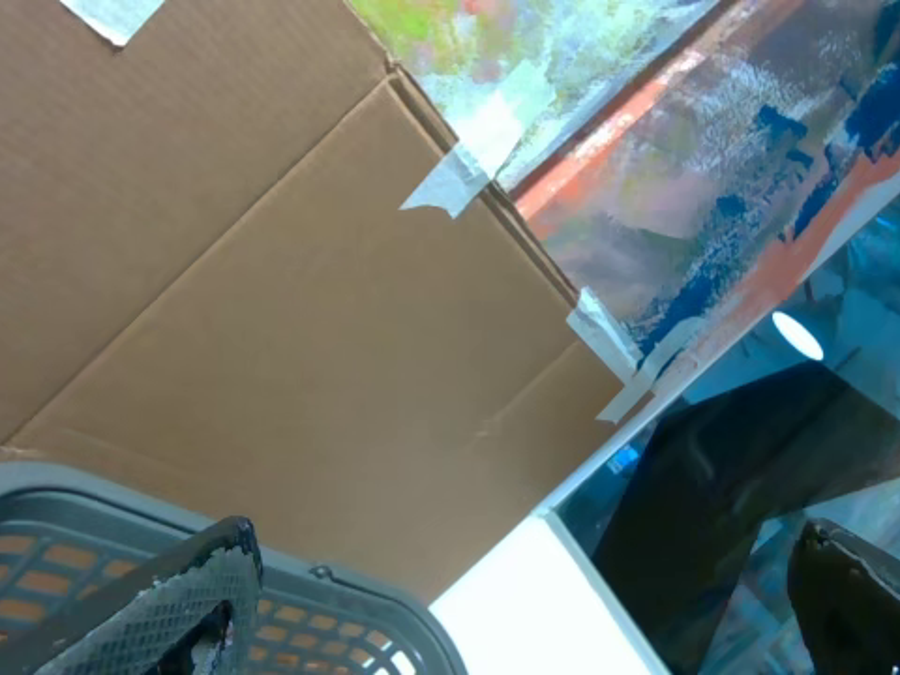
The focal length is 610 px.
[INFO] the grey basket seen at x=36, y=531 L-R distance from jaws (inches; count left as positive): 11
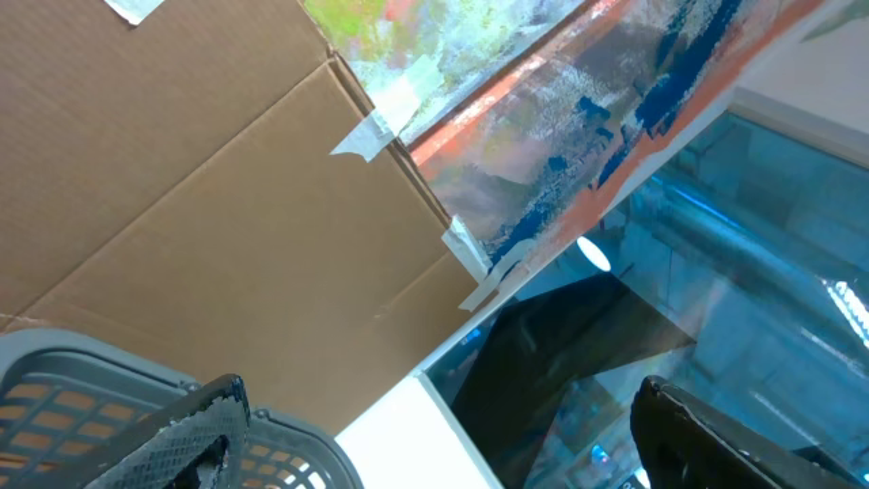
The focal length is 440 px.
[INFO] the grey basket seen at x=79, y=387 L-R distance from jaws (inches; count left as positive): 12
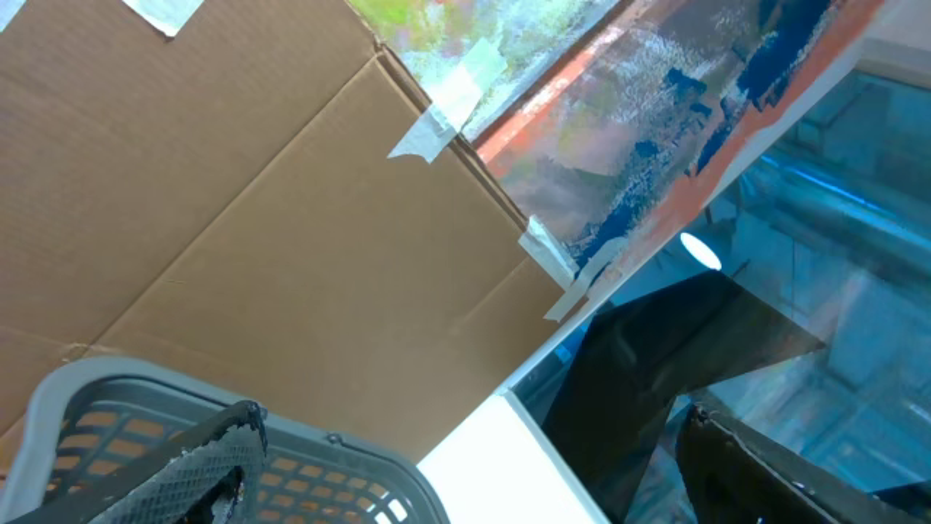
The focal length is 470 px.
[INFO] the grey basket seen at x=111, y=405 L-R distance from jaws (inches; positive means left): 11
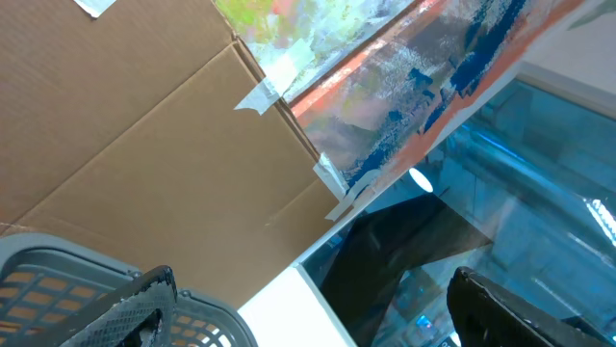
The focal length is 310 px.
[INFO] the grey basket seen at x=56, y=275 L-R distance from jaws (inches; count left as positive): 12
